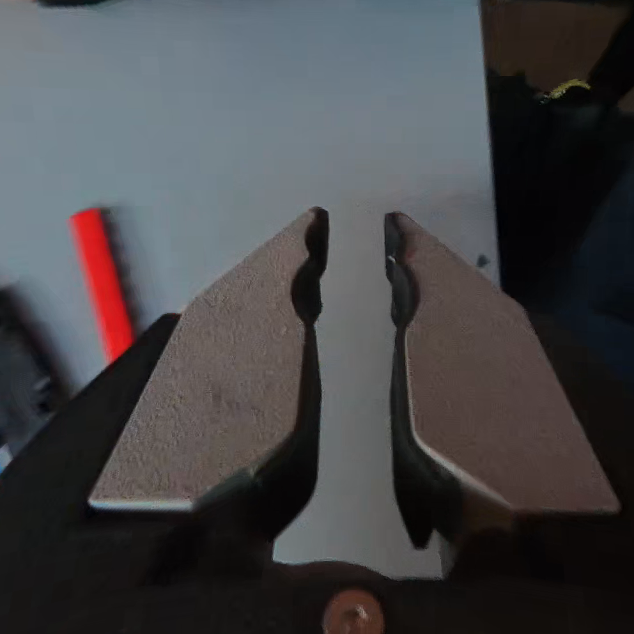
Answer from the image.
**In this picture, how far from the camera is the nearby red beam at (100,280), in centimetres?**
17.9 cm

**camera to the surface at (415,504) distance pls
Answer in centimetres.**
7.7 cm

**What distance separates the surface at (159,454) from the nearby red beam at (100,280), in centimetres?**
12.1 cm

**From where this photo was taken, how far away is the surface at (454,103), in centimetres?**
20.2 cm

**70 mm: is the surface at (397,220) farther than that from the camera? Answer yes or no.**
Yes

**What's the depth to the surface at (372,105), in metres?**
0.200 m

